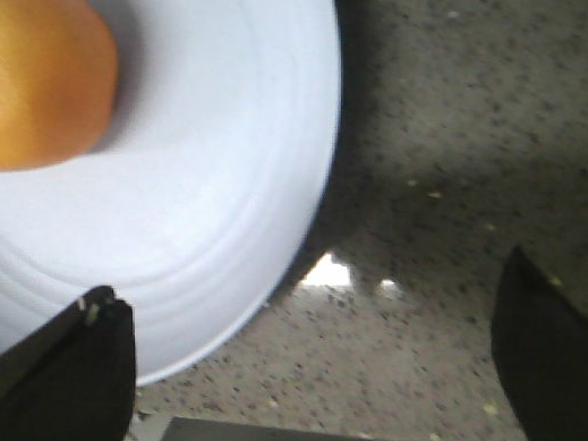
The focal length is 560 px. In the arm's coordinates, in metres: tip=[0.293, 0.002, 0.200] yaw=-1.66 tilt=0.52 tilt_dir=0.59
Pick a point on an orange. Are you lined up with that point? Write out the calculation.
Orange: at (18, 69)
Where the gripper would land: (394, 264)
Gap right in the image ≈ -0.105 m
Gap up in the image ≈ 0.069 m
Image right, in the arm's axes = (cos(yaw), sin(yaw)) = (cos(-1.66), sin(-1.66)) = (-0.089, -0.996)
Image up, in the arm's axes = (-sin(yaw), cos(yaw)) = (0.996, -0.089)
Move = gap right × image right + gap up × image up = -0.105 × (-0.089, -0.996) + 0.069 × (0.996, -0.089) = (0.078, 0.098) m
Target = tip + move = (0.293, 0.002) + (0.078, 0.098) = (0.371, 0.100) m
Length of the move = √(0.078² + 0.098²) = 0.125 m
Lined up (within 0.02 m)? 0.125 ≥ 0.02, so no
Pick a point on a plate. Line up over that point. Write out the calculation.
Plate: at (212, 171)
Where the gripper would land: (394, 264)
Gap right in the image ≈ -0.068 m
Gap up in the image ≈ 0.036 m
Image right, in the arm's axes = (cos(yaw), sin(yaw)) = (cos(-1.66), sin(-1.66)) = (-0.089, -0.996)
Image up, in the arm's axes = (-sin(yaw), cos(yaw)) = (0.996, -0.089)
Move = gap right × image right + gap up × image up = -0.068 × (-0.089, -0.996) + 0.036 × (0.996, -0.089) = (0.042, 0.065) m
Target = tip + move = (0.293, 0.002) + (0.042, 0.065) = (0.335, 0.067) m
Length of the move = √(0.042² + 0.065²) = 0.077 m
Already lined up (within 0.02 m)? 0.077 ≥ 0.02, so no
